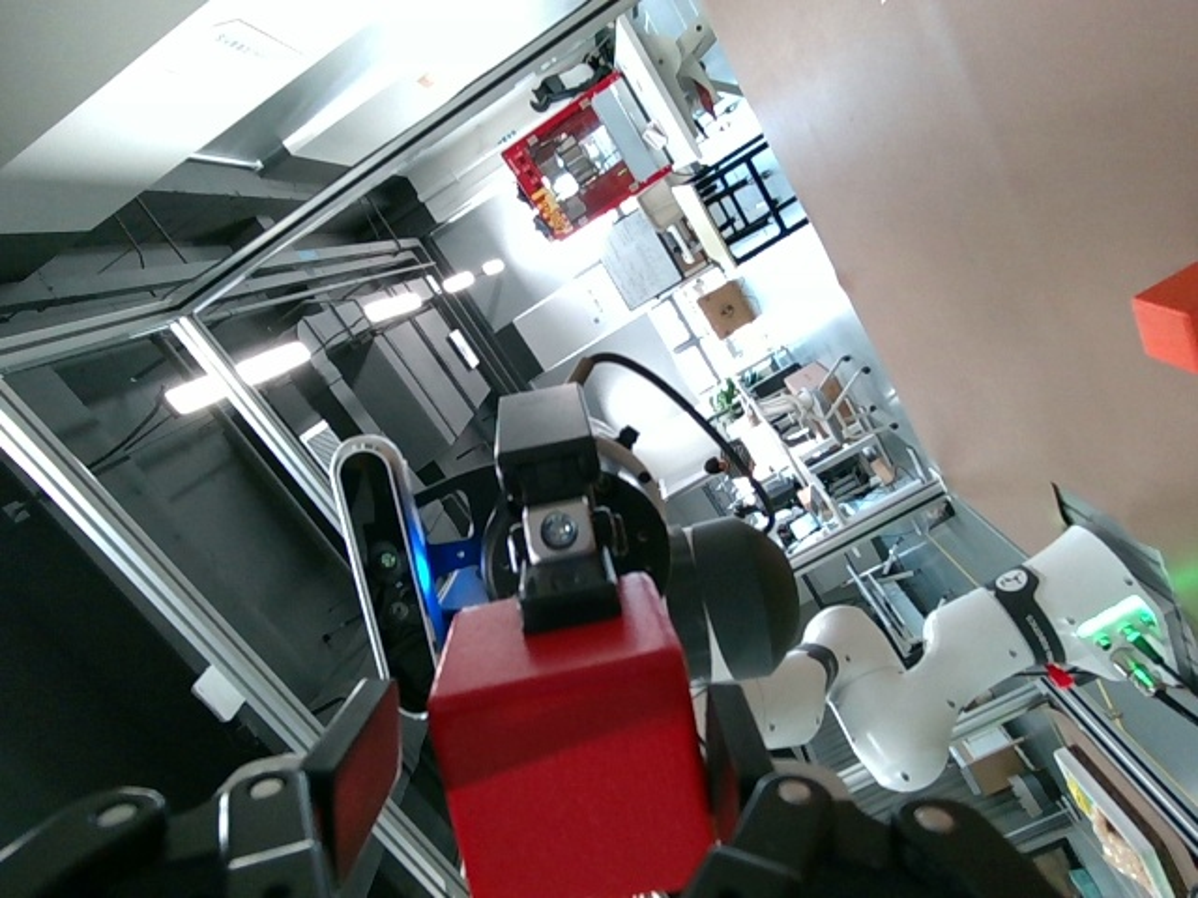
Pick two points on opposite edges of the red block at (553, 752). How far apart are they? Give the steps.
Physical size ≈ 5.6 cm
Edges: (441, 775), (693, 724)
Apparent size = √((693 - 441)² + (775 - 724)²) = 257 px
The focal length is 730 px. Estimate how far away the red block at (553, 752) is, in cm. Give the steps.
Depth = focal length · physical size / apparent size = 730 · 5.6 / 257 = 15.9 cm
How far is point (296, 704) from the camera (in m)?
1.099
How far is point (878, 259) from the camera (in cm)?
109.8
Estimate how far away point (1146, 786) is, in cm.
136.0
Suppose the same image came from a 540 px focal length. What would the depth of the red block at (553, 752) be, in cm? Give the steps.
Depth = focal length · physical size / apparent size = 540 · 5.6 / 257 = 11.8 cm
